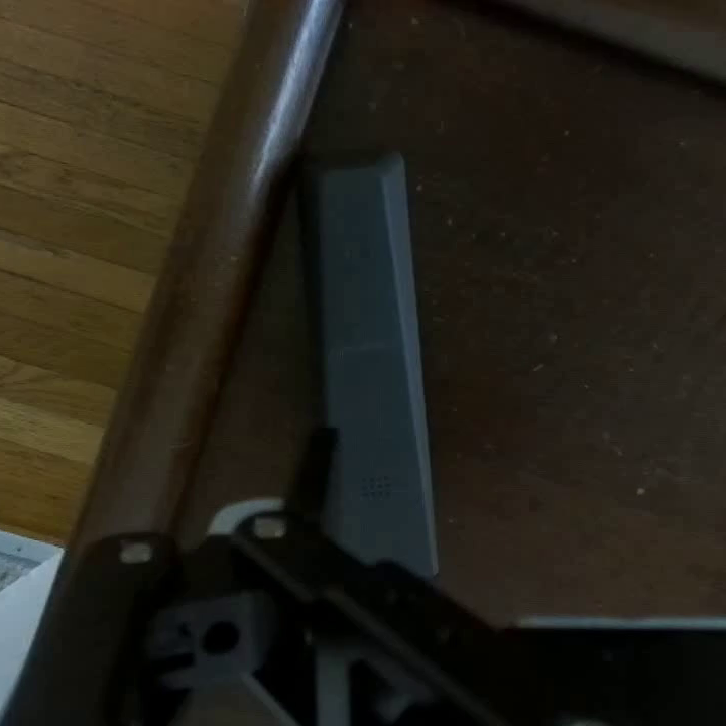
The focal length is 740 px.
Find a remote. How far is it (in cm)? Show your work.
Pixel: (374, 344)
Endpoints: (322, 373), (420, 365)
Apparent size = √((420 - 322)² + (373 - 365)²) = 98 px
True size ≈ 4.0 cm
Distance from the camera = focal length · true size / apparent size = 740 · 4.0 / 98 = 30.2 cm
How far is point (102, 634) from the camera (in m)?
0.091
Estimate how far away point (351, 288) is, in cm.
29.3
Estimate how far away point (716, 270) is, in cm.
32.5
